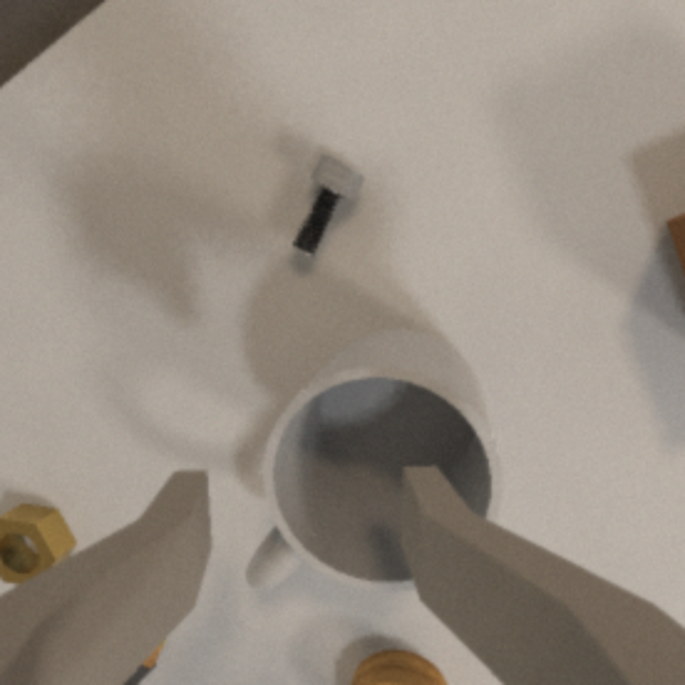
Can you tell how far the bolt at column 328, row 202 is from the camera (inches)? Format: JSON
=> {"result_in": 8.8}
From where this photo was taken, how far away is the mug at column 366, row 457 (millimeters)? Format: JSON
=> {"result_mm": 243}
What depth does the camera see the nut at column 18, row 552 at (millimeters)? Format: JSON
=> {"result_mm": 273}
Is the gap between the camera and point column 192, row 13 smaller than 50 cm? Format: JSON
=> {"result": true}
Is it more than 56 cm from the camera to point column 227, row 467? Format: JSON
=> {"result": false}
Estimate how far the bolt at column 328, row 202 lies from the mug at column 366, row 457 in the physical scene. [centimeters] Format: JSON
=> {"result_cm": 9.9}
